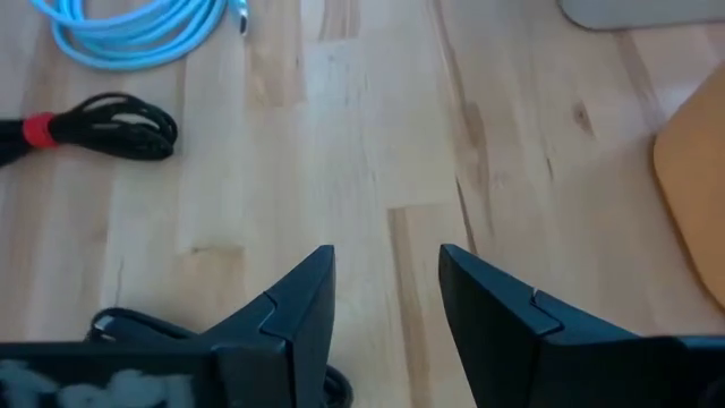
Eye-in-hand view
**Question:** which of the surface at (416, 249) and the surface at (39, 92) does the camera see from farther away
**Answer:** The surface at (39, 92)

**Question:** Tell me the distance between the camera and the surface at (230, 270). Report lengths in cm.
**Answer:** 21.9 cm

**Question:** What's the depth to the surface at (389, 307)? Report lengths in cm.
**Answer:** 20.6 cm

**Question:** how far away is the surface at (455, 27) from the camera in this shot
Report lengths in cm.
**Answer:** 25.4 cm

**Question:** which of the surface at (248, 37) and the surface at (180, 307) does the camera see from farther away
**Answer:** The surface at (248, 37)

